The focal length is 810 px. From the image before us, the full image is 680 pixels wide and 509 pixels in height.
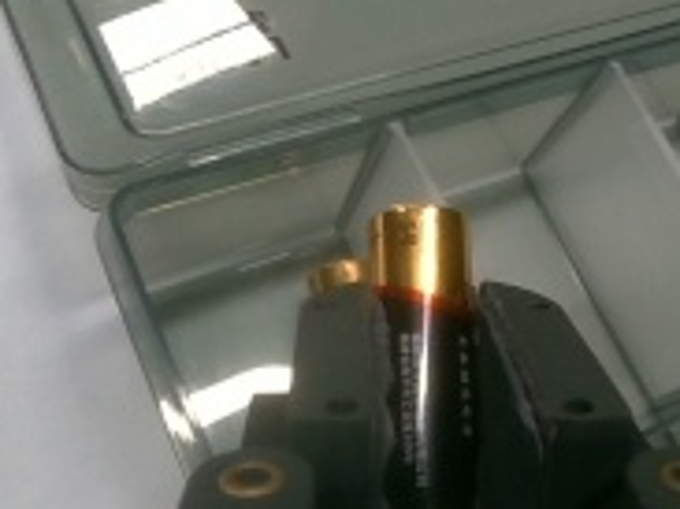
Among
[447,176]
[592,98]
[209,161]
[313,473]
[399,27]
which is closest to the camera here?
[313,473]

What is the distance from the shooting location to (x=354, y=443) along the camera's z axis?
0.238ft

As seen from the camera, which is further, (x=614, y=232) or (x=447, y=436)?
(x=614, y=232)

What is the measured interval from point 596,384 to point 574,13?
0.529ft

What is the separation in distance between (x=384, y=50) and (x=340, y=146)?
6.8 centimetres

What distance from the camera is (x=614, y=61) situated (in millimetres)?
154

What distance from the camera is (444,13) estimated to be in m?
0.205

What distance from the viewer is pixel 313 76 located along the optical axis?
188mm

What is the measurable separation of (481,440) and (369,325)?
0.061 ft

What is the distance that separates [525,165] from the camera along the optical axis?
184 mm

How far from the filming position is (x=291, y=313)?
16.1 cm

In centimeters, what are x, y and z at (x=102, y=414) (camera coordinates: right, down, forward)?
(-4.4, 2.9, 14.7)

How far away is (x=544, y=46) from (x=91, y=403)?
0.452 ft

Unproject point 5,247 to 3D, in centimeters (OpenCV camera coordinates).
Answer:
(-6.4, -0.1, 15.6)

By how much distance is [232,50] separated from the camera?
187mm

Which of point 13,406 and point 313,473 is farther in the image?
point 13,406

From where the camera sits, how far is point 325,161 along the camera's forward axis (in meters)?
0.137

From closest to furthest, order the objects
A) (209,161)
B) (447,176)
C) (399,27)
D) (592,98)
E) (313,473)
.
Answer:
(313,473)
(209,161)
(592,98)
(447,176)
(399,27)

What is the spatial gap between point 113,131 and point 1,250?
0.034 metres

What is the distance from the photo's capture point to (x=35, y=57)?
17.5cm

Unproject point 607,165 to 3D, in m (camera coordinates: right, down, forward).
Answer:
(0.053, -0.018, 0.161)

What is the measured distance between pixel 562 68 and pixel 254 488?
0.359 ft

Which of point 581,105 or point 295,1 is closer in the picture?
point 581,105
